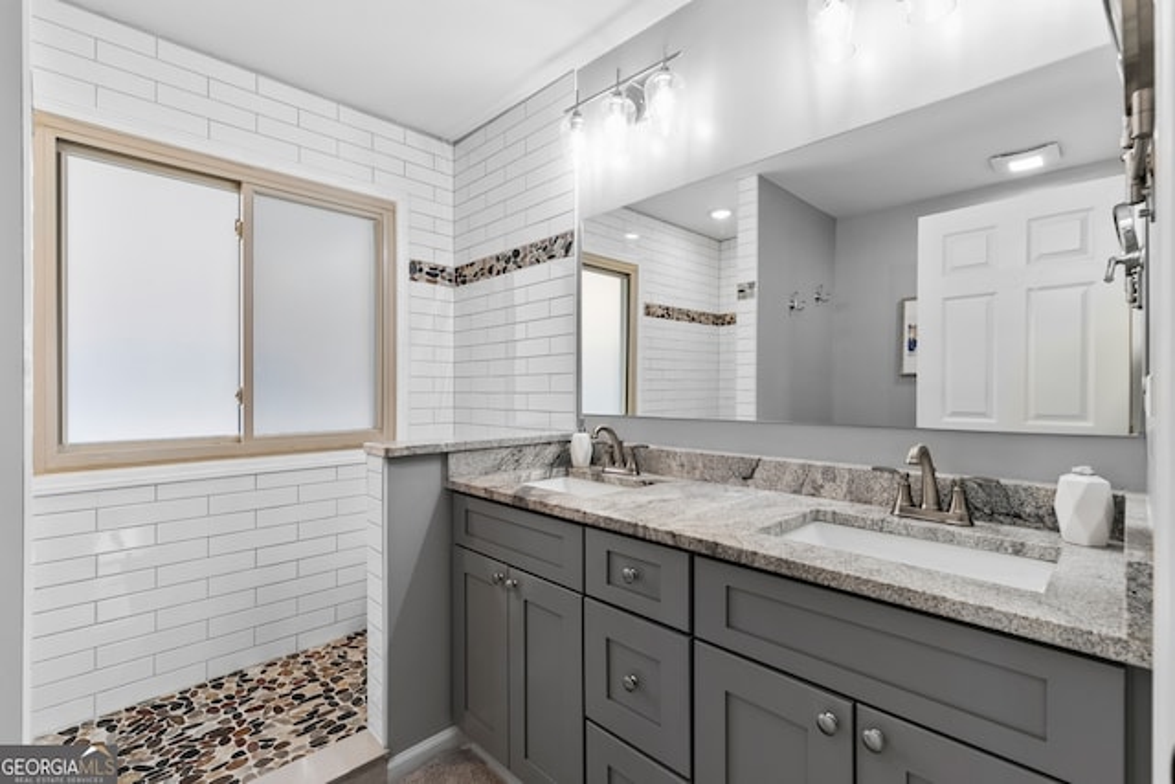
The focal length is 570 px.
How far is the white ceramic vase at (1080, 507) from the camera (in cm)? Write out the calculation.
Endpoints: (1084, 466), (1084, 546)
True size: about 16.8 cm
Size in pixels = 546 - 466 = 80 px
Depth = focal length * true size / size in pixels = 570 * 16.8 / 80 = 119.7 cm
